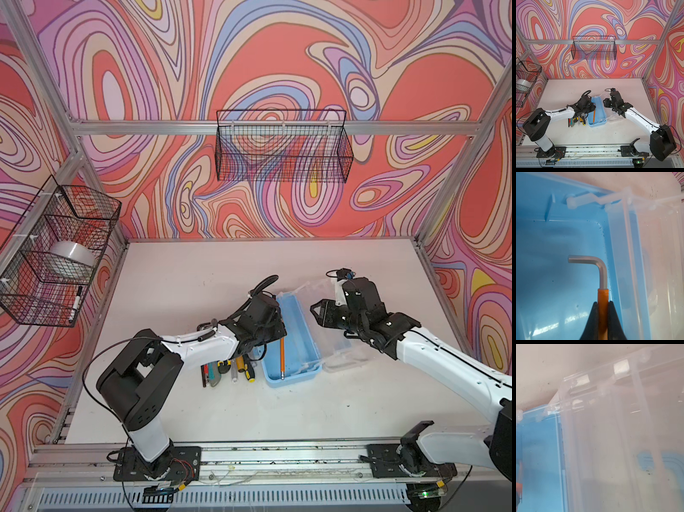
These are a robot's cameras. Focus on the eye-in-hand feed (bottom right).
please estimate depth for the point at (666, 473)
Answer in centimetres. 23.7
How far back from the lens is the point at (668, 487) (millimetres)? 232
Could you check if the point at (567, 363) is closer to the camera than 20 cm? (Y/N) N
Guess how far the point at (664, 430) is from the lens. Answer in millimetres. 253
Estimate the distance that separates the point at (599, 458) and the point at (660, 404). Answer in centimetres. 10.7
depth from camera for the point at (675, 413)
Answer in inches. 10.2
